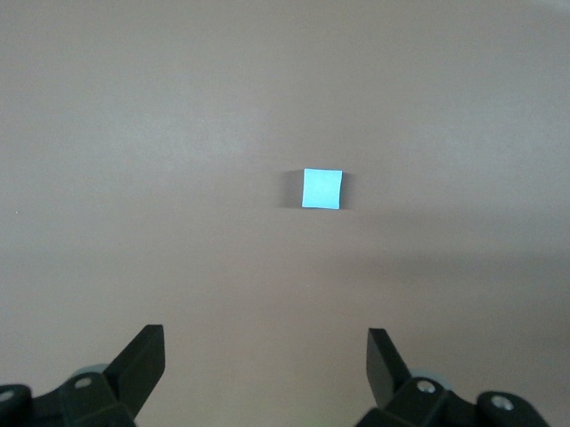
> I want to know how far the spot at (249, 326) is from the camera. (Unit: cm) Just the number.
64.3
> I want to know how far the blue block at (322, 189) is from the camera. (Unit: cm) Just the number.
54.9
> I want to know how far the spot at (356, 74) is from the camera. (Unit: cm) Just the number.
58.4
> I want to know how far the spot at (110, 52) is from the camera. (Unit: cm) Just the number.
59.1
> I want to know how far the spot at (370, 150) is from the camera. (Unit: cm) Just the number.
59.8
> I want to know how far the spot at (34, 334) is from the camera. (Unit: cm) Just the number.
65.7
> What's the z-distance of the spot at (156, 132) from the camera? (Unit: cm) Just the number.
60.5
